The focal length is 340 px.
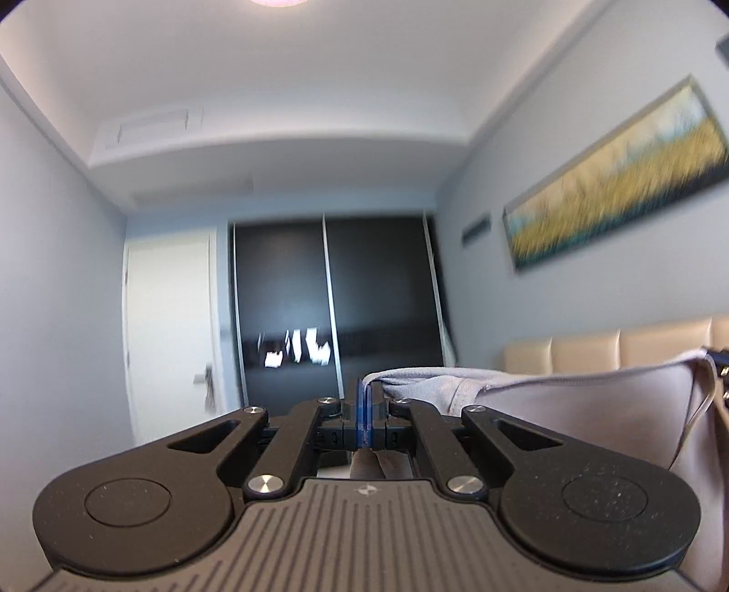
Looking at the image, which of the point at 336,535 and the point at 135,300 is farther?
the point at 135,300

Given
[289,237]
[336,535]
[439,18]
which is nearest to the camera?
[336,535]

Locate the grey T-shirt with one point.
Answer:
(569, 410)

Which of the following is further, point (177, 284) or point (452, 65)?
point (177, 284)

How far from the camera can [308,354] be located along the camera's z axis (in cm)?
267.5

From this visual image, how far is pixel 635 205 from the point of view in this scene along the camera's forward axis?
116.6cm

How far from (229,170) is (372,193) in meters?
1.321

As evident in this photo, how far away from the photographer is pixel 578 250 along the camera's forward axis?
1572 mm

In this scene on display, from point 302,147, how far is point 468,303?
1746 millimetres

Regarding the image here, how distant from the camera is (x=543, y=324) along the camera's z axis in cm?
184.2

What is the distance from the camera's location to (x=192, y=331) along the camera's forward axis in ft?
8.139

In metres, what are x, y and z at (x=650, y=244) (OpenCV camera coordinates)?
(1.245, -0.266, 1.111)

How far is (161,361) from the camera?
2370 millimetres

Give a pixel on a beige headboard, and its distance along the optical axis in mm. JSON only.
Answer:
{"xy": [638, 339], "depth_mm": 1028}

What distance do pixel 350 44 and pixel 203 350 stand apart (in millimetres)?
2441

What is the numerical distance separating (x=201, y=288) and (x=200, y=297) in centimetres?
7.7

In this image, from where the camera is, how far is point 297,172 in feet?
8.279

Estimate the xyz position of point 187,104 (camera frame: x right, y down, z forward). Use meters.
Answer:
(-1.291, -1.426, 1.883)

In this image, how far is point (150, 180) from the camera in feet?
7.024
